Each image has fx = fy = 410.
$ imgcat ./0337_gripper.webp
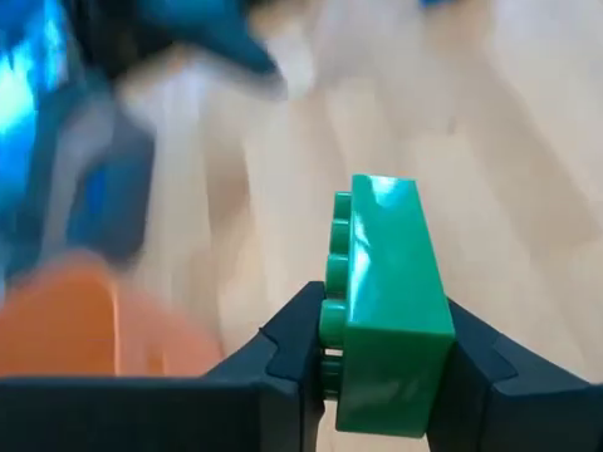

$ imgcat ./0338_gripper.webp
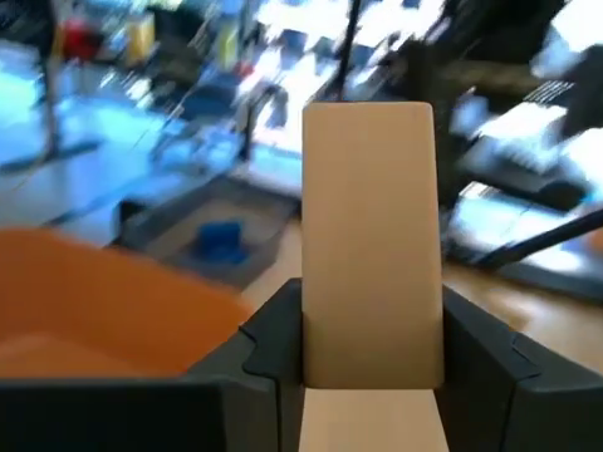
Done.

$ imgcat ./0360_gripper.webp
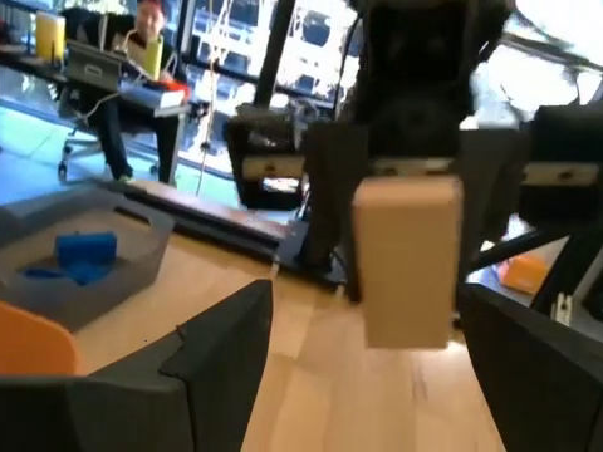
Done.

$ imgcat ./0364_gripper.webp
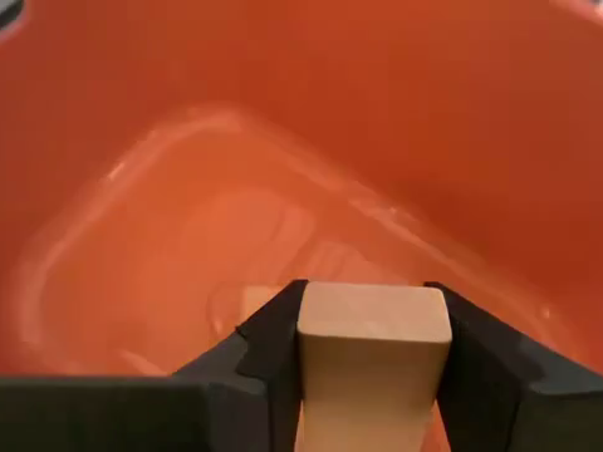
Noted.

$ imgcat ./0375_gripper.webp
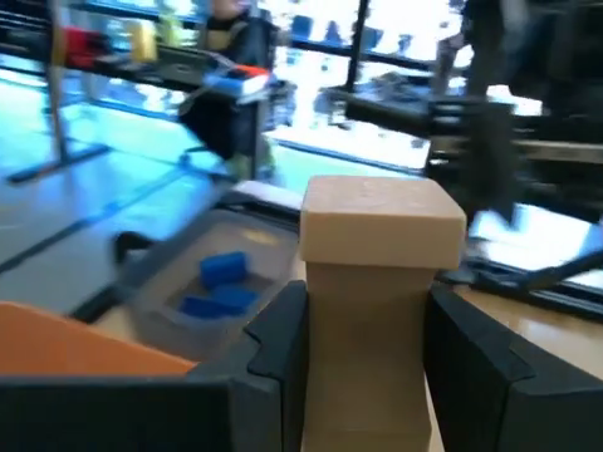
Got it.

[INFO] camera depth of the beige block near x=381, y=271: 9.2 cm.
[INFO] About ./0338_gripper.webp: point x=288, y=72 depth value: 339.4 cm.
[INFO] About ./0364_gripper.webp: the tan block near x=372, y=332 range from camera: 7.5 cm.
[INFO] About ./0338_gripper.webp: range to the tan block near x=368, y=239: 8.7 cm.
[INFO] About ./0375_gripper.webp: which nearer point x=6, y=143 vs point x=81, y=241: Point x=81, y=241.
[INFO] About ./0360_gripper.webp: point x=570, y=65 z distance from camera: 301.3 cm.
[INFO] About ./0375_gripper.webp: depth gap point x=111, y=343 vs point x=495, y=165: 5.5 cm.
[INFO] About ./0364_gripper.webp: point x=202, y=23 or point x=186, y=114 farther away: Point x=186, y=114.
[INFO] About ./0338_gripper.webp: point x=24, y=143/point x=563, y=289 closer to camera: Point x=563, y=289.
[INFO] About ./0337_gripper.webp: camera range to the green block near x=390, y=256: 8.7 cm.
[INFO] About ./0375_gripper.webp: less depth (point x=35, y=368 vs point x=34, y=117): Point x=35, y=368.
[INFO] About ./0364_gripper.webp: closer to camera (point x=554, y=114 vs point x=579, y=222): Point x=554, y=114.
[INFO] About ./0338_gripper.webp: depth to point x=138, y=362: 40.6 cm.
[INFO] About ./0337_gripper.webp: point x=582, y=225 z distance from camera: 24.8 cm.
